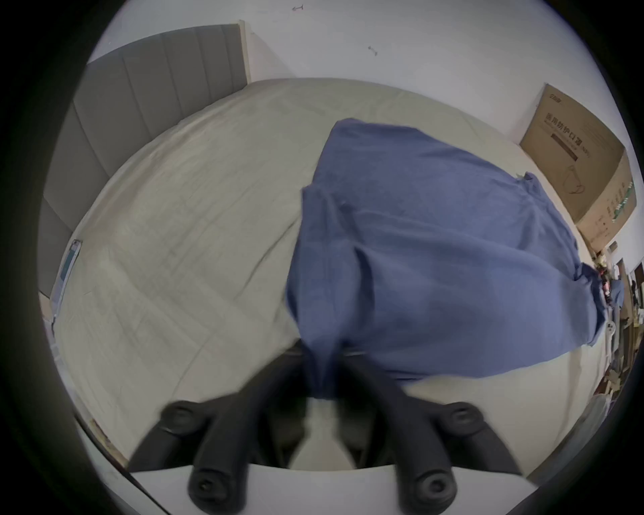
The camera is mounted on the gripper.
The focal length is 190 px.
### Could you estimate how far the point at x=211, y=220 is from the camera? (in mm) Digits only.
164

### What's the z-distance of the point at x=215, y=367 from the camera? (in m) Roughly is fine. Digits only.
0.10

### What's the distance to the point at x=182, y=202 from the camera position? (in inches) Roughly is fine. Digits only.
7

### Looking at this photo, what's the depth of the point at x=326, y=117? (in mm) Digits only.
288

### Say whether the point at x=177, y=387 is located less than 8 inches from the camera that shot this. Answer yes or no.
yes

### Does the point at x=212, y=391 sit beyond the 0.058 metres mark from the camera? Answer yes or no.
yes

